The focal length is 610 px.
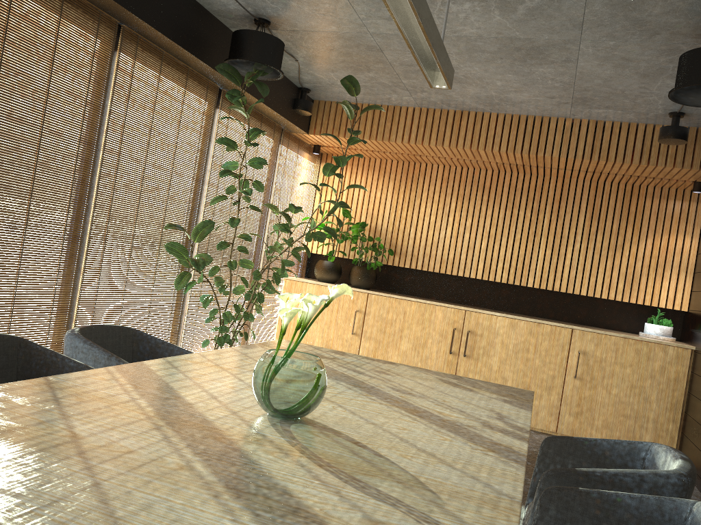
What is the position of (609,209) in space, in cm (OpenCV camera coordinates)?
(317, -65, 743)

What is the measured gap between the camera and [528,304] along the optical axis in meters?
7.85

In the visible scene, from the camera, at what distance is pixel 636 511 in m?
2.20

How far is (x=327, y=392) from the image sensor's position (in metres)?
2.92

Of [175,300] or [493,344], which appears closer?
[175,300]

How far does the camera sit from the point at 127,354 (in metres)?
3.90

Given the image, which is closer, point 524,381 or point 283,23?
point 283,23

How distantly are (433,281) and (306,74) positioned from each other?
3.28 meters

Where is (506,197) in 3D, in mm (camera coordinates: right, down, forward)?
(2012, -841, 7810)

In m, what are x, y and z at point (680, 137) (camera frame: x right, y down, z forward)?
(3.11, -1.19, 5.73)

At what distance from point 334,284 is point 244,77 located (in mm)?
3156

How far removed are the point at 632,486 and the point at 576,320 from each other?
5.44 m

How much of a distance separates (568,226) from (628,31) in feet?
11.7

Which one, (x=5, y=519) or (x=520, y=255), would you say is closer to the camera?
(x=5, y=519)

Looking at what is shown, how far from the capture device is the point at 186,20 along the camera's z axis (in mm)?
4891

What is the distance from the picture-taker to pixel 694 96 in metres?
4.09

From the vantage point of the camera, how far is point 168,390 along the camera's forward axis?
2465 mm

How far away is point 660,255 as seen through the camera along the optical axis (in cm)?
723

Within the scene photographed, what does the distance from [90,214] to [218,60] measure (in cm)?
185

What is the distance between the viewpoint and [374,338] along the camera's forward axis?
7622mm

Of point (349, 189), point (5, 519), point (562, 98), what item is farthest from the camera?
point (349, 189)

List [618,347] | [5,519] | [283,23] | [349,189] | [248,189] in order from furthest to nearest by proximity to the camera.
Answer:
[349,189] > [618,347] > [248,189] > [283,23] > [5,519]

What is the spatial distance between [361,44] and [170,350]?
3157mm
